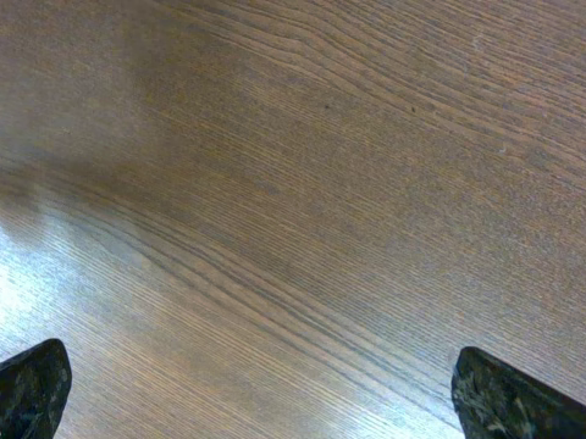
Operator: The spot at (83,285) further away than the spot at (468,89)? (Y/N)
Robot: Y
Operator: camera to the spot at (166,359) distance pls
(Unit: cm)
Robot: Its depth is about 28.5 cm.
Operator: How far apart, point to point, are the spot at (468,89) and the spot at (83,285)? (Unit: cm)
Robot: roughly 29.6 cm
